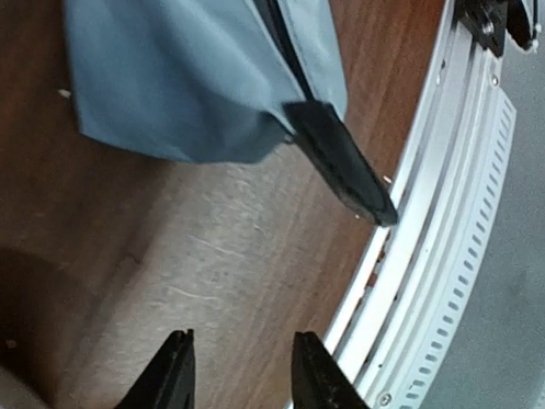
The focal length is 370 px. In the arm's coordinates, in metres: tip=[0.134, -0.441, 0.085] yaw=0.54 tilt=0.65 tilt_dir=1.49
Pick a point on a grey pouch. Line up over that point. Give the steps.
Grey pouch: pixel (202, 42)
Where the gripper would land: (175, 282)
Offset right in the image ≈ -0.016 m, ignoring height (the point only appears right of the landing spot because of the viewpoint)
Offset up in the image ≈ 0.078 m
Image right, in the arm's axes = (cos(yaw), sin(yaw)) = (cos(0.54), sin(0.54)) = (0.858, 0.514)
Image up, in the arm's axes = (-sin(yaw), cos(yaw)) = (-0.514, 0.858)
Move = offset right × image right + offset up × image up = -0.016 × (0.858, 0.514) + 0.078 × (-0.514, 0.858) = (-0.054, 0.059) m
Target = tip + move = (0.134, -0.441) + (-0.054, 0.059) = (0.080, -0.382) m
Distance to move = √((-0.054)² + 0.059²) = 0.080 m
Lined up to begin with (within 0.02 m)? 0.080 ≥ 0.02, so no
